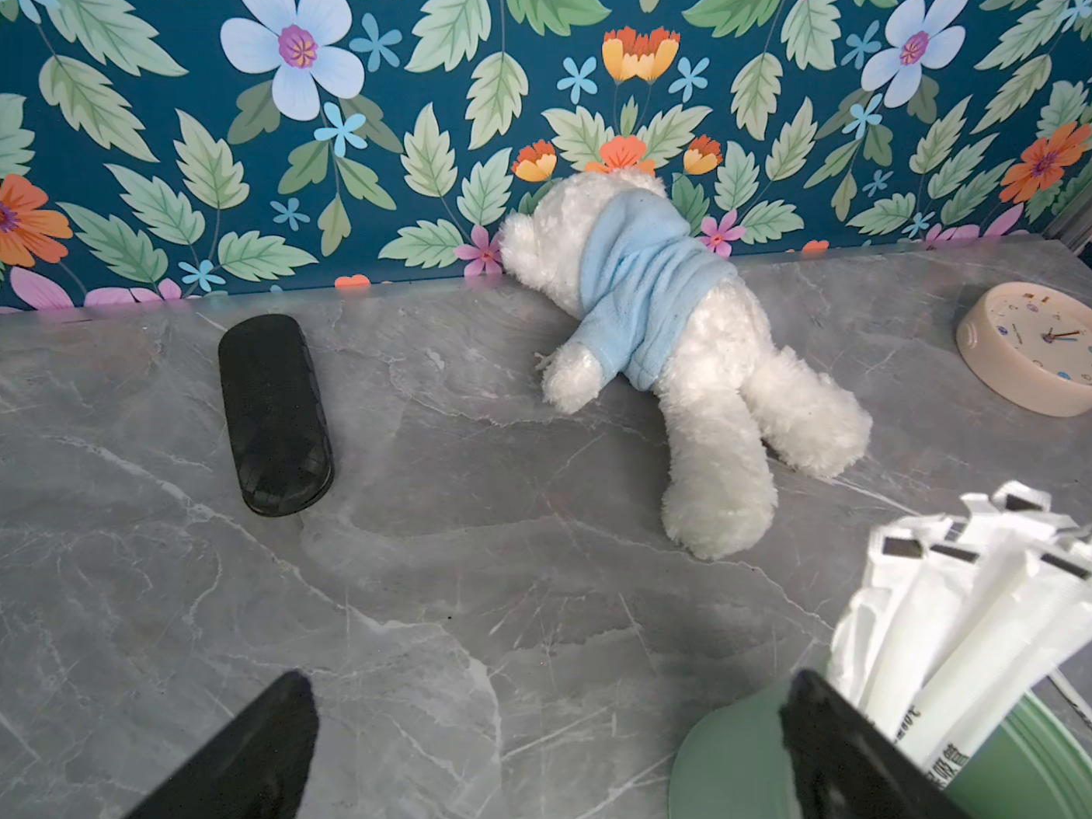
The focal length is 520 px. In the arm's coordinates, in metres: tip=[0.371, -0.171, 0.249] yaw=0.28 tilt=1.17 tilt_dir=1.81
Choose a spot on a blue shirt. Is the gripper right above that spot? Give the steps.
Blue shirt: pixel (648, 277)
Going straight down, the gripper lands at: (517, 807)
Gap right in the picture: about 0.073 m
Gap up in the picture: about 0.276 m
Picture right, in the arm's axes = (cos(yaw), sin(yaw)) = (cos(0.28), sin(0.28)) = (0.961, 0.276)
Picture up, in the arm's axes = (-sin(yaw), cos(yaw)) = (-0.276, 0.961)
Move = gap right * picture right + gap up * picture up = 0.073 * (0.961, 0.276) + 0.276 * (-0.276, 0.961) = (-0.006, 0.285) m
New position = tip + move = (0.371, -0.171) + (-0.006, 0.285) = (0.365, 0.114) m
Length of the move = sqrt((-0.006)^2 + 0.285^2) = 0.285 m
Lined up (within 0.02 m)? 0.285 >= 0.02, so no
